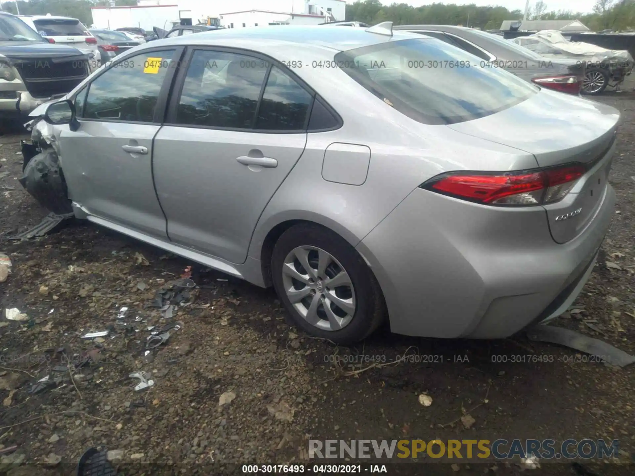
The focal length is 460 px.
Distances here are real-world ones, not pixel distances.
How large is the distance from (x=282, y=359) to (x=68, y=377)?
118cm

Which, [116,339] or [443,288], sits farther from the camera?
[116,339]

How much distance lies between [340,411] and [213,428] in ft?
2.00

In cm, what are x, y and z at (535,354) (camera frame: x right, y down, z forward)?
(120, 64, 250)

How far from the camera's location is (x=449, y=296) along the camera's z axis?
6.74 feet

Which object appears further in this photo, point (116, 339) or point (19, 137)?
point (19, 137)

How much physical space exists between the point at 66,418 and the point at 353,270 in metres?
1.59

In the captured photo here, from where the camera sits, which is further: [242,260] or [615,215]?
[615,215]

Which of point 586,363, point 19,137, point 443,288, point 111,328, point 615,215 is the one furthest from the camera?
point 19,137

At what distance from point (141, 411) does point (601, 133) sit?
2662 millimetres

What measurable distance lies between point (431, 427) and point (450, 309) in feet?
1.84

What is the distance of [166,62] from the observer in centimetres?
306

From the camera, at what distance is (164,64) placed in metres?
3.06

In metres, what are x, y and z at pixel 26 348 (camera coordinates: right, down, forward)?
(-1.75, 0.67, 2.74)

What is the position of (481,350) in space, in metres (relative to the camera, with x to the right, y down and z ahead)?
(0.92, 0.63, 2.55)

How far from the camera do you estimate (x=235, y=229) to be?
276 cm

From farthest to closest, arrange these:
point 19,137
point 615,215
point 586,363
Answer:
1. point 19,137
2. point 615,215
3. point 586,363

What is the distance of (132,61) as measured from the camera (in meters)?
3.27

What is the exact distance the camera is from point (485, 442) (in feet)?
6.68

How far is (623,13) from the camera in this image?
1412 inches

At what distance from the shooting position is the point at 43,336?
9.31 feet

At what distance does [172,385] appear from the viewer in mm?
2424

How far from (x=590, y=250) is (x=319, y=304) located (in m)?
1.39
